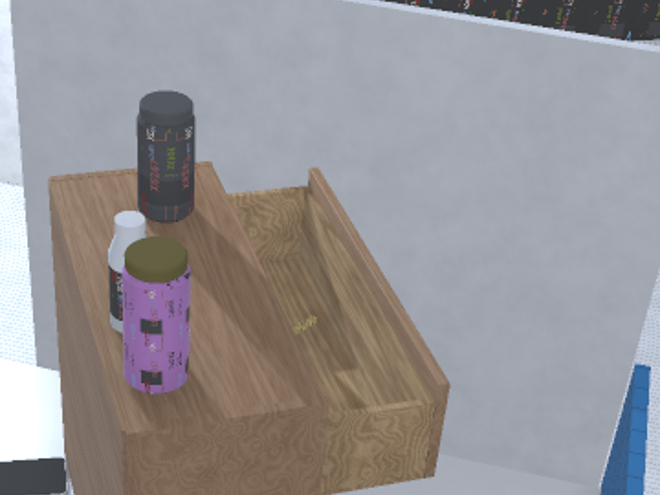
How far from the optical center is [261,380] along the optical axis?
1264 mm

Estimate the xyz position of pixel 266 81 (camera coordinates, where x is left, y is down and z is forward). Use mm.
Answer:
(89, -234, 1841)

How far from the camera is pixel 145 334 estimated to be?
118.7 centimetres

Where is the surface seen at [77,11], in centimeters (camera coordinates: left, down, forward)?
(35.8, -33.4, 185.2)

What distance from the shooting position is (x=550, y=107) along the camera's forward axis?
176.3 cm

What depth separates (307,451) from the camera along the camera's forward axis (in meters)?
1.270

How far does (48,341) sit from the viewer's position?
7.223 ft

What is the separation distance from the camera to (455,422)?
2.090 m

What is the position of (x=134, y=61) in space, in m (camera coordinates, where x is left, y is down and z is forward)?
(0.281, -0.267, 1.873)

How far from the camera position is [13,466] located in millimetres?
1754

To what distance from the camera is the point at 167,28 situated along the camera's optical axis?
1833 mm

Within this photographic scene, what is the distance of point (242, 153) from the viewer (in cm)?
191.3
